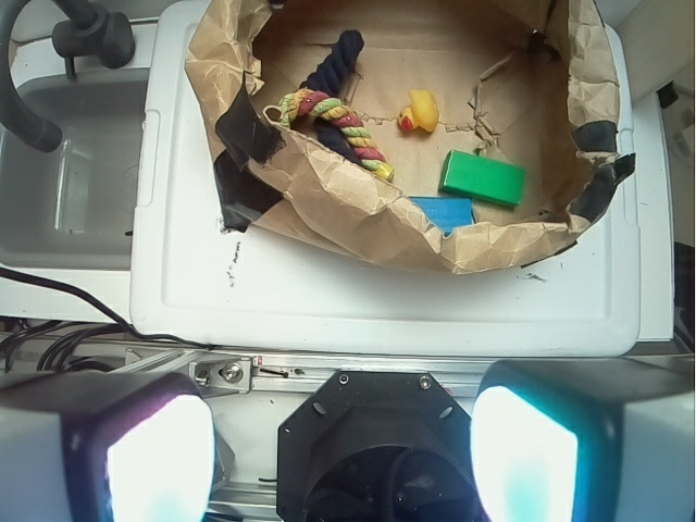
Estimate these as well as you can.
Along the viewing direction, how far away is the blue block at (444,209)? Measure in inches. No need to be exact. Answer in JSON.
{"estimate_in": 11}
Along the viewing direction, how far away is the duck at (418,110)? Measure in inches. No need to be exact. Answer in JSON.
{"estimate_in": 11}
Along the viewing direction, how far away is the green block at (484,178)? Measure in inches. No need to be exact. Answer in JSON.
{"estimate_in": 11}
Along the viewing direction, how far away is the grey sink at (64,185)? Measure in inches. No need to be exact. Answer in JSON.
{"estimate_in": 14}
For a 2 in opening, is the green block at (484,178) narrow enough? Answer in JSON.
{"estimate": true}
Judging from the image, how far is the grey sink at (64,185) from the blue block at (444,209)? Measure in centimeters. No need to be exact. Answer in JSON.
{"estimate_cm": 37}
